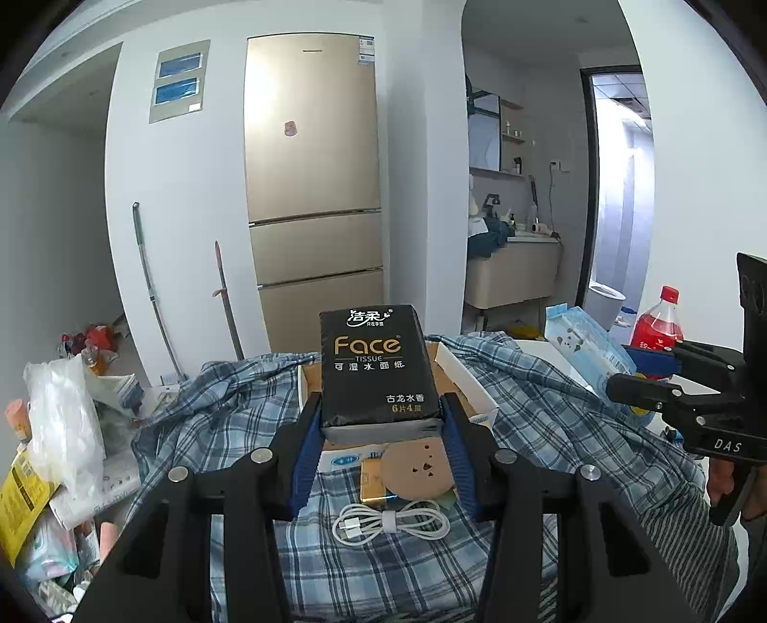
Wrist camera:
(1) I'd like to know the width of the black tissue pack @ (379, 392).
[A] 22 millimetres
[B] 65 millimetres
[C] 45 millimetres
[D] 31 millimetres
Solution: [C] 45 millimetres
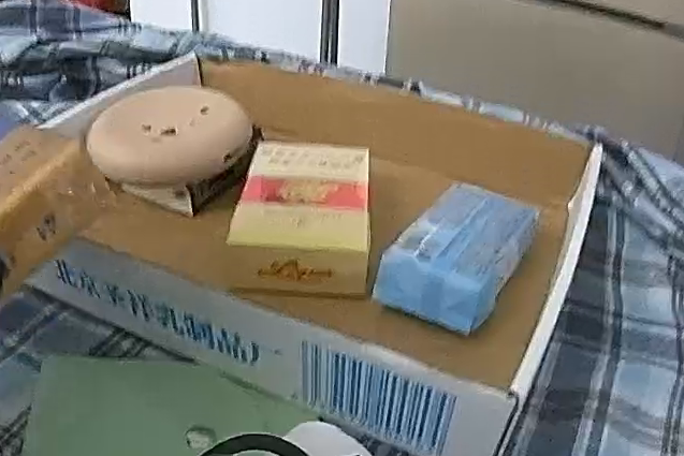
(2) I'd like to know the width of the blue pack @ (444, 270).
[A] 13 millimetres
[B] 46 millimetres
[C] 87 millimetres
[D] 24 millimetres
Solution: [B] 46 millimetres
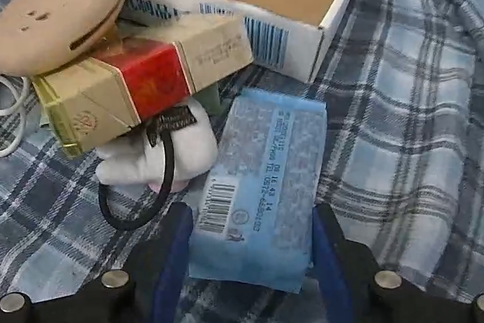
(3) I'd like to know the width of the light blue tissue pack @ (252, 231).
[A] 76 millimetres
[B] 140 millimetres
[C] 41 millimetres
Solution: [C] 41 millimetres
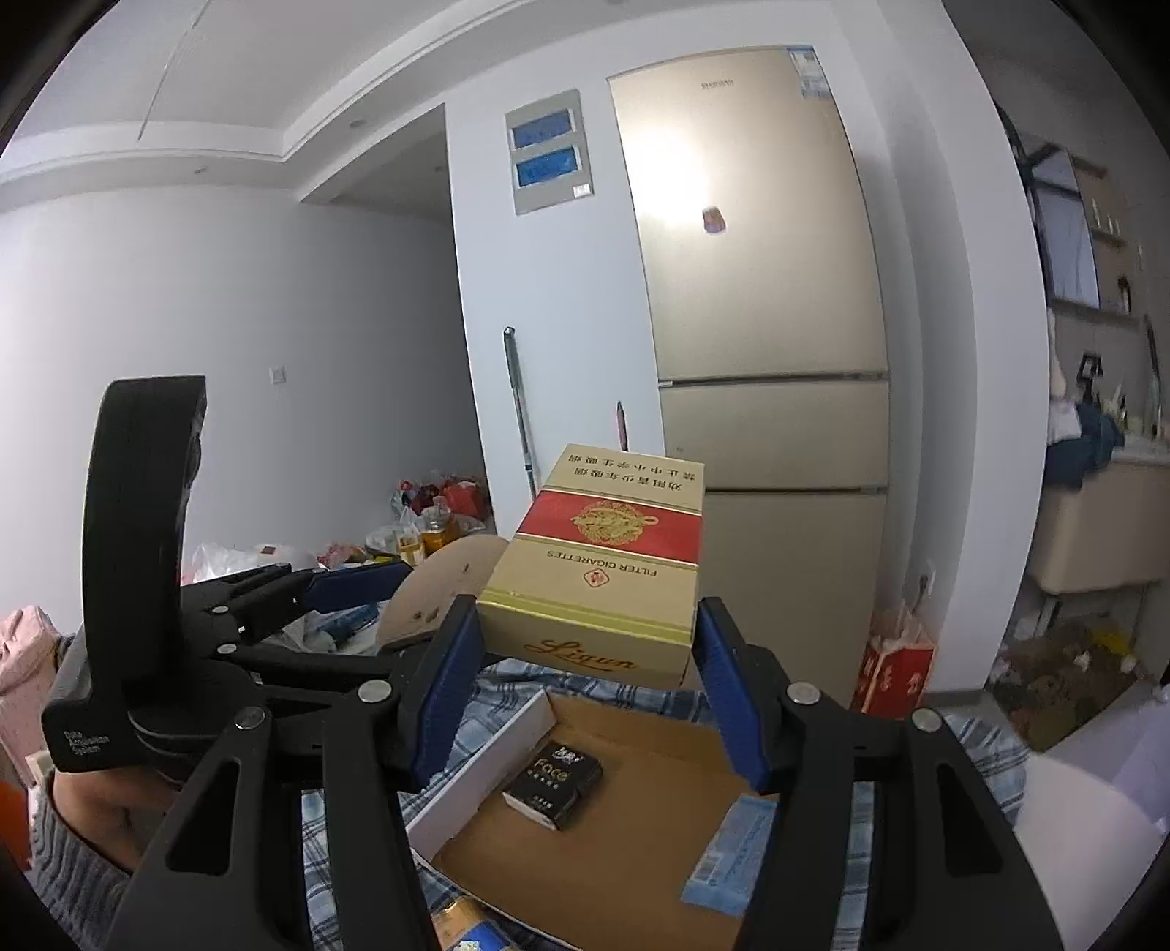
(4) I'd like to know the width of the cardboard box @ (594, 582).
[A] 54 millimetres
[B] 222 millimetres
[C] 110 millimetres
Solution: [A] 54 millimetres
